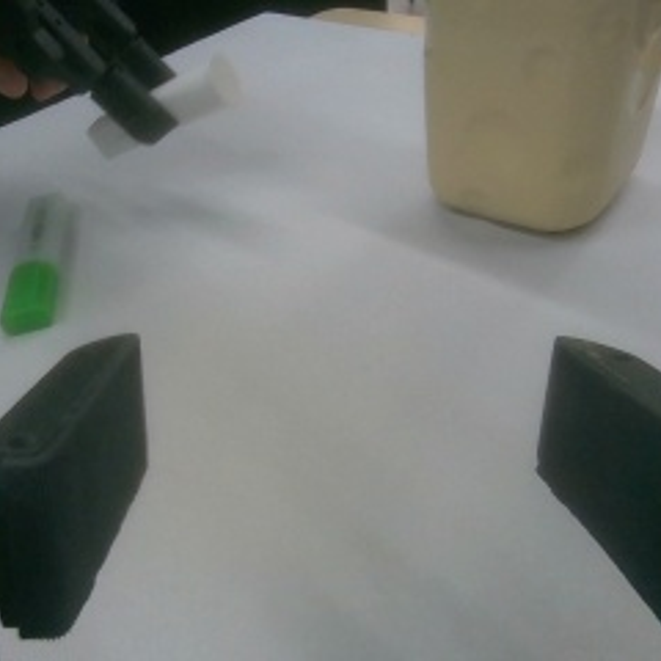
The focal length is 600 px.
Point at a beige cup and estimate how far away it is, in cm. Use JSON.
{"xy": [543, 64], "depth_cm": 22.5}
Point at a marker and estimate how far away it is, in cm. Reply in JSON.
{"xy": [34, 276], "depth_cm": 30.0}
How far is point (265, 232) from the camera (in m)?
0.317
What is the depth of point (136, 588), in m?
0.183
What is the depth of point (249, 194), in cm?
34.9
